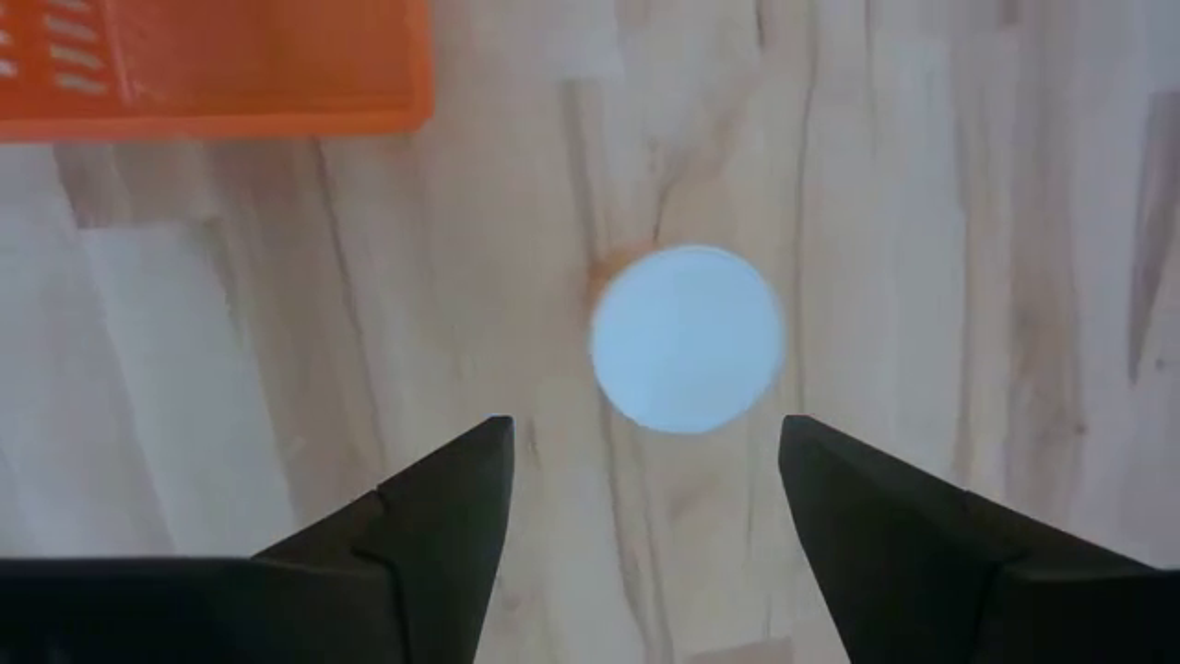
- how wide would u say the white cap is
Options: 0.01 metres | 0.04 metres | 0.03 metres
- 0.04 metres
